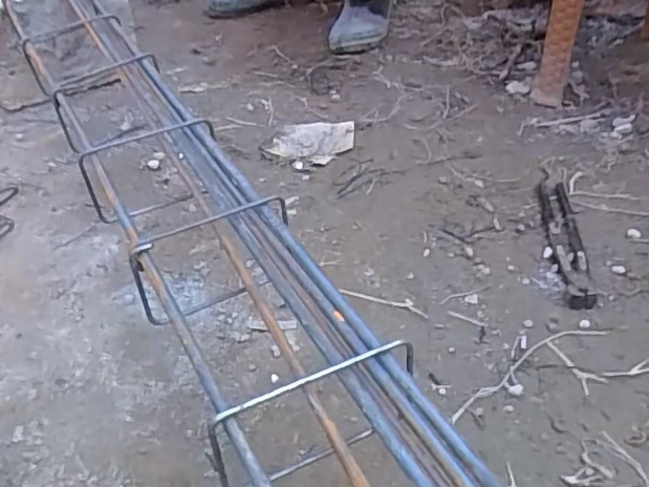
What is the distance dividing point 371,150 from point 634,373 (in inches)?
21.92

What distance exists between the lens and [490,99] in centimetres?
119.3

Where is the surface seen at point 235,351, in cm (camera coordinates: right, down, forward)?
(-10.1, 12.1, 70.4)

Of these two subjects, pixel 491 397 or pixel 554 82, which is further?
pixel 554 82

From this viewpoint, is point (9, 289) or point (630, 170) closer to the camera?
point (9, 289)

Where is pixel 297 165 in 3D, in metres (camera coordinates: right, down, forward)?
(-0.045, -0.127, 1.036)

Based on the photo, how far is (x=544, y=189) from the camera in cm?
94.4

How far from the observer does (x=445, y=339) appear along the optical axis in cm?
72.3

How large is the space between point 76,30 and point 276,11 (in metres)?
0.542

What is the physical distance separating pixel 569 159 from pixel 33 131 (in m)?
0.941

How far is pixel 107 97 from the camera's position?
4.097 ft

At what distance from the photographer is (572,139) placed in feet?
3.441

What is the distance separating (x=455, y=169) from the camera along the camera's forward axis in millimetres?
1002

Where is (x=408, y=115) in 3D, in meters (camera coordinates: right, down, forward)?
(0.149, -0.228, 1.153)

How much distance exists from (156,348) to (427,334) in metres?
0.310

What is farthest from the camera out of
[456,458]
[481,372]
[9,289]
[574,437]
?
[9,289]

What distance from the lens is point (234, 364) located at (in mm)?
692

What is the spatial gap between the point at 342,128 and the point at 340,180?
0.561 ft

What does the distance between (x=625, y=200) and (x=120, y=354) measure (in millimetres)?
717

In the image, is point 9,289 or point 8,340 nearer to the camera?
point 8,340

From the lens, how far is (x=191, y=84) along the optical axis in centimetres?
128.1

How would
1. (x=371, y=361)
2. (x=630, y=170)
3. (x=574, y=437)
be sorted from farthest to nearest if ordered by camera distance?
(x=630, y=170) > (x=574, y=437) > (x=371, y=361)

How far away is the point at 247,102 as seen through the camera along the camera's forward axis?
1235 millimetres
